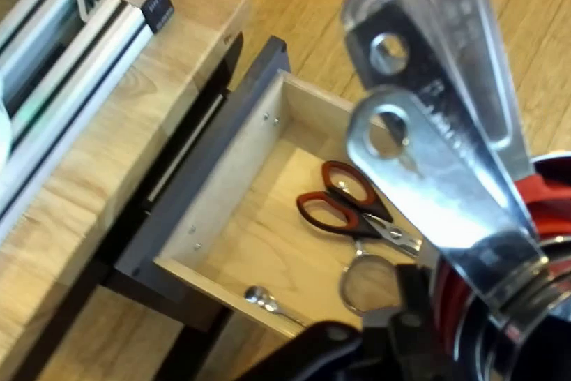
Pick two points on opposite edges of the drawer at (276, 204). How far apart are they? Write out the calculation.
True size ≈ 22.6 cm
Opposite edges: (191, 149), (353, 254)
Size in the image = √((353 - 191)² + (254 - 149)²) = 193 px
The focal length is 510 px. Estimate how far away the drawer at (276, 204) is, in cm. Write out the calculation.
Depth = focal length × true size / size in the image = 510 × 22.6 / 193 = 59.7 cm
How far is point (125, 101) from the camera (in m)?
0.536
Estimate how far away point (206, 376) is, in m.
1.156
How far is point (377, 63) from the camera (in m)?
0.111
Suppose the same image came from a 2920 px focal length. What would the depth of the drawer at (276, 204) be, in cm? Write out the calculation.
Depth = focal length × true size / size in the image = 2920 × 22.6 / 193 = 341.9 cm
